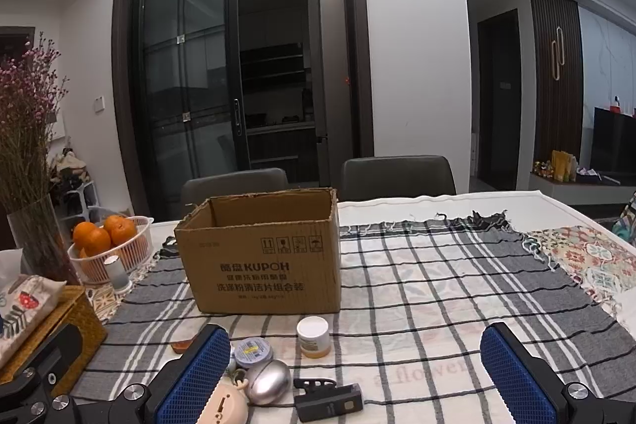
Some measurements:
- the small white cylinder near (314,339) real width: 4.0cm
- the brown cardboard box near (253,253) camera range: 39.1cm
